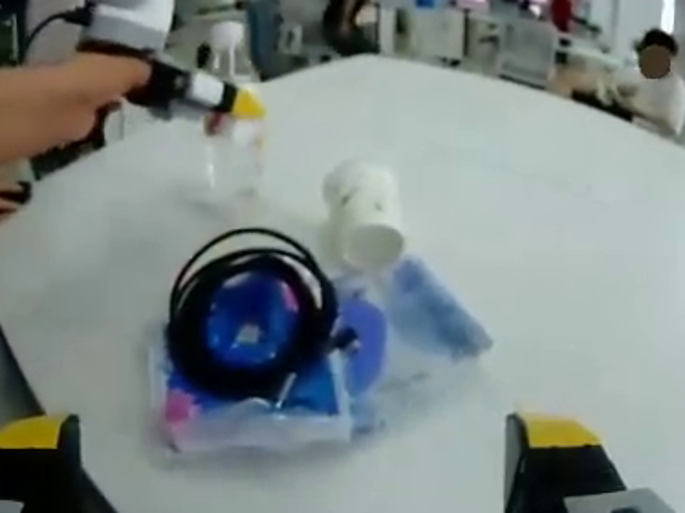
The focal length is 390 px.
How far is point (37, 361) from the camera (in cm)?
25.7
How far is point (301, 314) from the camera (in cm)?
22.4
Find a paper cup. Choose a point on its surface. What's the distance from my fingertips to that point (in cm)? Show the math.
Where the fingertips would meet: pixel (320, 410), depth ≈ 12.8 cm
Paper cup: pixel (367, 235), depth ≈ 29.6 cm
Forward = object depth - fingertip depth = 29.6 - 12.8 = 16.8 cm
Right of the fingertips ≈ 5.0 cm
Down from the fingertips ≈ -6.8 cm
Distance = √(forward² + right² + down²) = √(16.8² + 5.0² + (-6.8)²) = 18.8 cm
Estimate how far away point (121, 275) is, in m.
0.337
